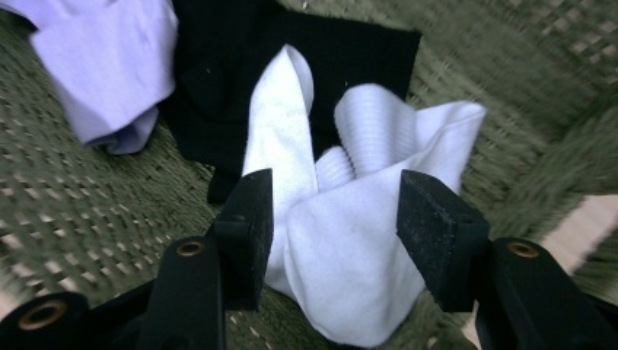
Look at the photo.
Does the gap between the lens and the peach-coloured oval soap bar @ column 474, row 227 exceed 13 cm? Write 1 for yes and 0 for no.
Not found.
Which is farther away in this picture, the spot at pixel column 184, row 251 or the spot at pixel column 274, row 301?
The spot at pixel column 274, row 301.
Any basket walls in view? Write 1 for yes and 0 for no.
1
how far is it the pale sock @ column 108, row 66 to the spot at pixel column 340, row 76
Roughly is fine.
~14 cm.
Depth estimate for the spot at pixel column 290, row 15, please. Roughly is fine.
~20 cm.
